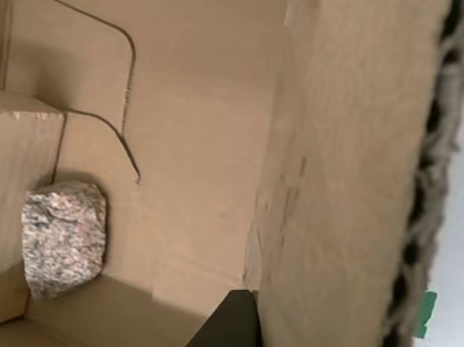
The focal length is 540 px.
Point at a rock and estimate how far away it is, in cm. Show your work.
Pixel: (63, 214)
Edge pixels: (63, 181), (63, 293)
Apparent size = 293 − 181 = 112 px
Actual size ≈ 5.5 cm
Depth = focal length × actual size / apparent size = 540 × 5.5 / 112 = 26.5 cm
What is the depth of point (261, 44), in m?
0.228
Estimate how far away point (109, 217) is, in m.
0.274
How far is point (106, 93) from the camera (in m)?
0.271
